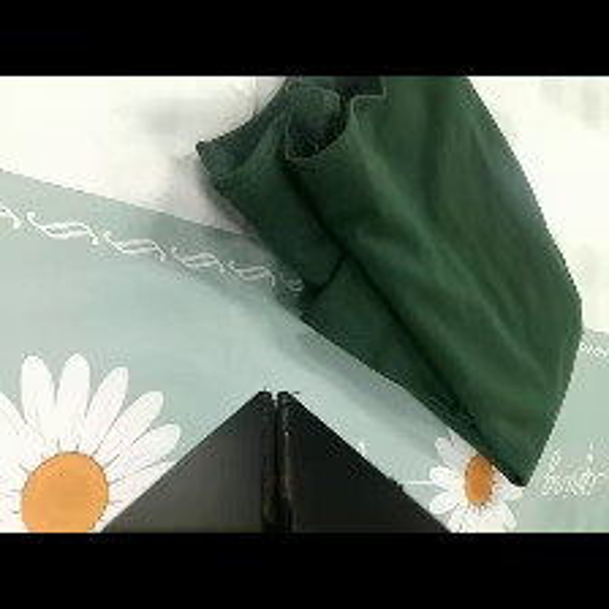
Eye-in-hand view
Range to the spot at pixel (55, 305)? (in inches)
11.0 inches.
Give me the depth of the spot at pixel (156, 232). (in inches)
12.4 inches.
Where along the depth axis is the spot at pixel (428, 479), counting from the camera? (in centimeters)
44.2 centimeters.
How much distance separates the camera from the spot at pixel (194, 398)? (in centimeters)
32.4 centimeters.
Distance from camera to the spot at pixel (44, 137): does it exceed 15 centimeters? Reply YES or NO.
YES.
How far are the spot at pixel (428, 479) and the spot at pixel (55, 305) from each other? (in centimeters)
27.9 centimeters.
